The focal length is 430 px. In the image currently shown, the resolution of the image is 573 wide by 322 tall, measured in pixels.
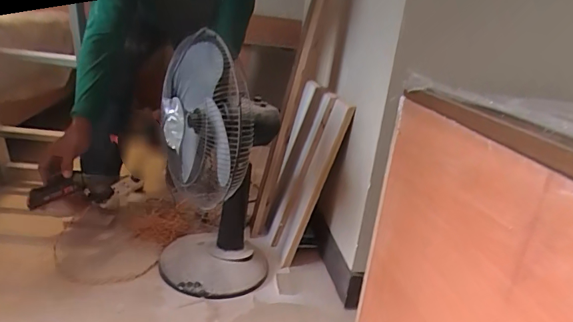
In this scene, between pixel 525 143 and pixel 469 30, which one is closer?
pixel 525 143

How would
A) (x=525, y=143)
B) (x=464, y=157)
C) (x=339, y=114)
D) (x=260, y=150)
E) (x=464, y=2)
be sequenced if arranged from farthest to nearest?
(x=260, y=150), (x=339, y=114), (x=464, y=2), (x=464, y=157), (x=525, y=143)

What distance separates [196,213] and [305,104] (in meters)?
0.476

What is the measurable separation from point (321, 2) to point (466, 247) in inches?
32.74

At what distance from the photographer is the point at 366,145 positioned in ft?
3.809

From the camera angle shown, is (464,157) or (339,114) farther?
(339,114)

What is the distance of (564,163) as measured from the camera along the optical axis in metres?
0.361

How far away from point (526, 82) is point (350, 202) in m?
0.621

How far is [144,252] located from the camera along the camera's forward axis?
3.912ft

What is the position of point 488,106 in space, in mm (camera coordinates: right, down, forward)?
(250, -68, 530)

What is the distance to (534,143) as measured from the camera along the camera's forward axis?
15.78 inches

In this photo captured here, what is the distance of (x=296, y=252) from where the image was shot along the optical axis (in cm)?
126.1

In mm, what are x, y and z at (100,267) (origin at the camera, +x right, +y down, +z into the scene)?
(-491, 283, 1132)

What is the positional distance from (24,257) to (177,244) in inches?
15.38

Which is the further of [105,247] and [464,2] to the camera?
[105,247]

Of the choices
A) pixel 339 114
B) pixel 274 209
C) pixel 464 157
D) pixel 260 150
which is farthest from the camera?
pixel 260 150

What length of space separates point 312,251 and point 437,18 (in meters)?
0.736

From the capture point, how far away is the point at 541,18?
114.7cm

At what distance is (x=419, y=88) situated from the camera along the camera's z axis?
67.1 centimetres

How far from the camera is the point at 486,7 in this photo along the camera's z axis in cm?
107.3

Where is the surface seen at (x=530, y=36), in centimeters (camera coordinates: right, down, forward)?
(67.0, -34.1, 117.4)

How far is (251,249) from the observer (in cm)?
125.1

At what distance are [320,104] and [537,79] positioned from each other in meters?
0.640
